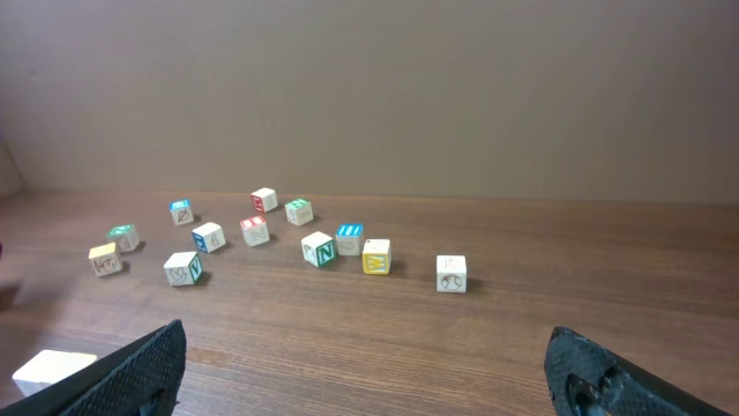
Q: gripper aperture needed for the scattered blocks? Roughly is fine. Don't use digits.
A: four centimetres
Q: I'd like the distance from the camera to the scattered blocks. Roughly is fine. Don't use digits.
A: forty-six centimetres
